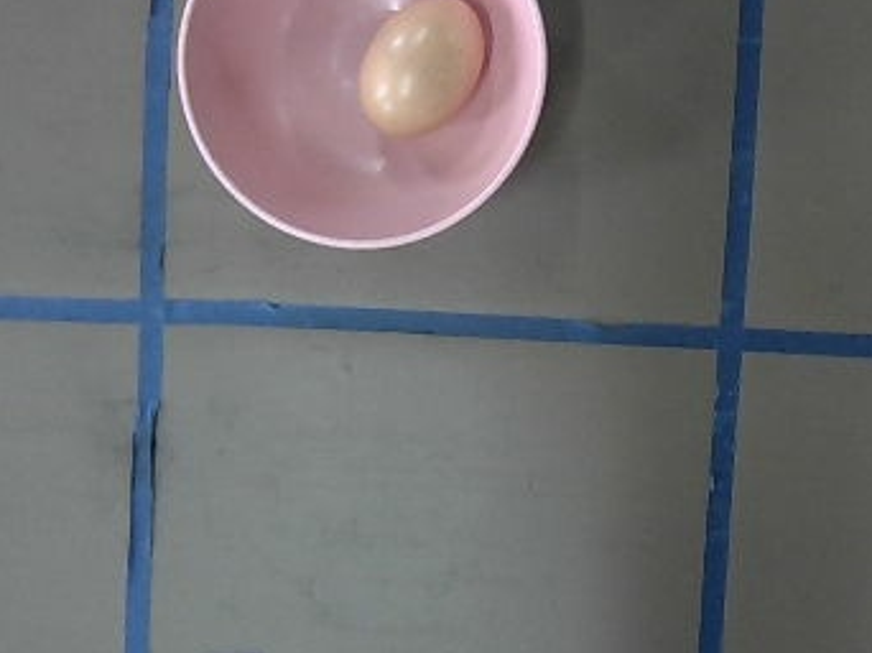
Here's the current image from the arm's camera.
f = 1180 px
What's the grasp width for the egg? Answer: Somewhere near 5.9 centimetres.
